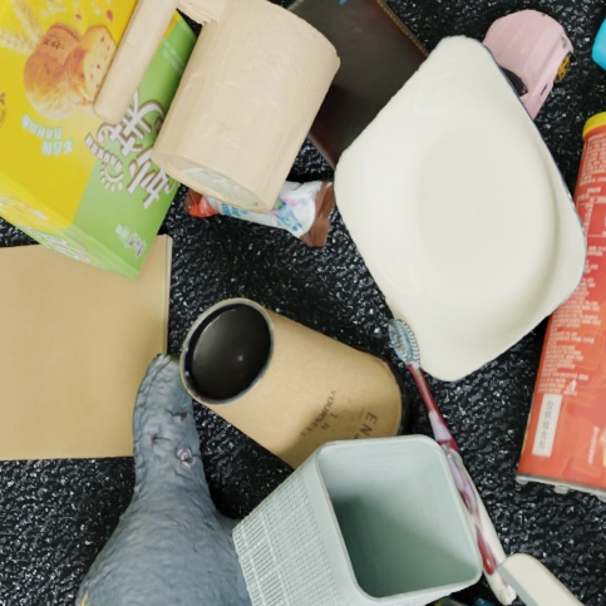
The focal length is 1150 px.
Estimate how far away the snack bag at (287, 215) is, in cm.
74.7
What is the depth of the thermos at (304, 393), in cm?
66.8
